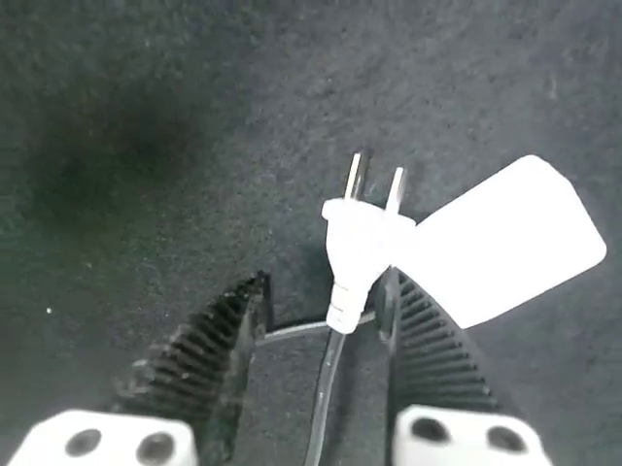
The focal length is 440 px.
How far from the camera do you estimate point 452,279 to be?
0.462 feet

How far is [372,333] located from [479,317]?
0.117 feet

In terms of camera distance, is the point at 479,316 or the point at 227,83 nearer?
the point at 227,83

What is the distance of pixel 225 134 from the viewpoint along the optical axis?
0.122 metres

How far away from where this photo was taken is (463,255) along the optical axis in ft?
0.449

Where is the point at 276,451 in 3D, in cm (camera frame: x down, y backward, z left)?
(9.2, -18.2, 1.2)

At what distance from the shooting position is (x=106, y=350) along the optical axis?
160mm

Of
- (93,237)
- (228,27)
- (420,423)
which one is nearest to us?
(420,423)

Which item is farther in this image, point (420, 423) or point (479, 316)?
point (479, 316)

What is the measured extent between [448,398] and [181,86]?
3.81 inches

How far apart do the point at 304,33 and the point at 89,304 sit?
0.112m

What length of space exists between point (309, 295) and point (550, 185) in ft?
0.259

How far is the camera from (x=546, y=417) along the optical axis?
168mm

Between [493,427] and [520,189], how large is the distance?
7.4 cm

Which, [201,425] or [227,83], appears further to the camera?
[227,83]

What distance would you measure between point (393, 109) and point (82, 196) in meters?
0.093

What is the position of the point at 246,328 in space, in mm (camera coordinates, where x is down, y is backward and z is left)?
(25, -110, 15)

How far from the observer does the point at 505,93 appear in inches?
4.52

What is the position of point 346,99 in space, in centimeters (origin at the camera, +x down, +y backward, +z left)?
(-3.4, -11.7, -1.1)

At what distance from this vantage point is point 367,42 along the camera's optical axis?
4.33 inches

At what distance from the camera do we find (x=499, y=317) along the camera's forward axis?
14.8cm

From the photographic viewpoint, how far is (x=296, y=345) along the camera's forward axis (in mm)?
156

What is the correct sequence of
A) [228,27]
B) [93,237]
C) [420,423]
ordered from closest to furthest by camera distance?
[420,423] → [228,27] → [93,237]
